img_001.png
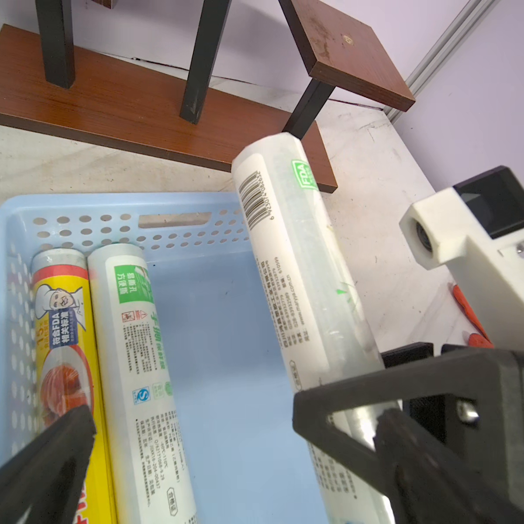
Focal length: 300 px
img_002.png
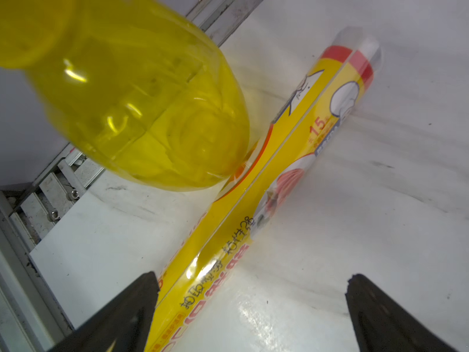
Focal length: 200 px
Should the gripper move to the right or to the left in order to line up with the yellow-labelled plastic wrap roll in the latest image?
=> Right
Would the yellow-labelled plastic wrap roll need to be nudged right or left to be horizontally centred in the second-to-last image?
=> Right
